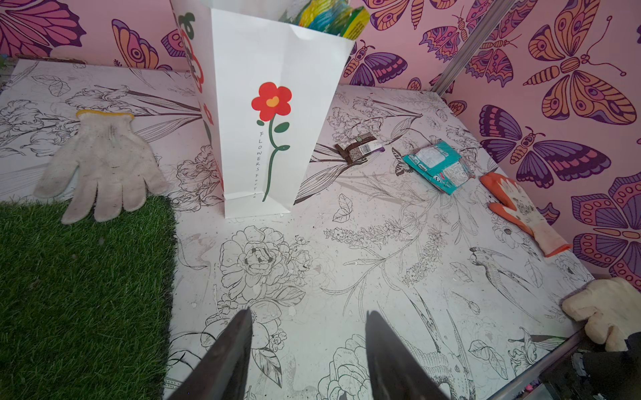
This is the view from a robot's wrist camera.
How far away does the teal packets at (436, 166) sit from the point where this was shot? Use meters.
0.538 meters.
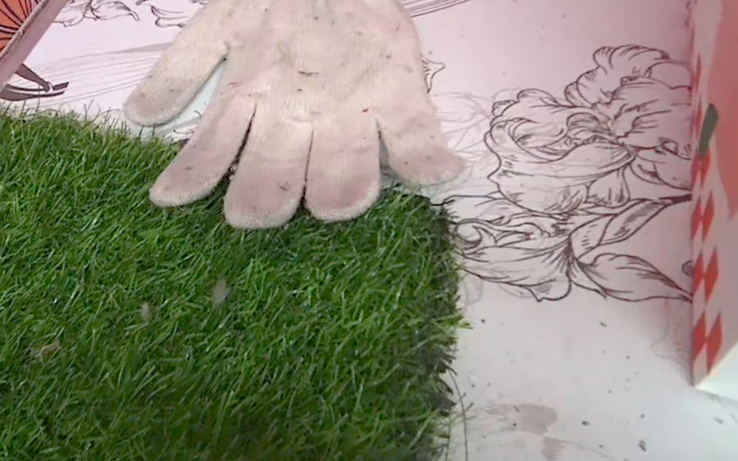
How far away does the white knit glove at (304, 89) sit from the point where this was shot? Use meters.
0.295 meters.
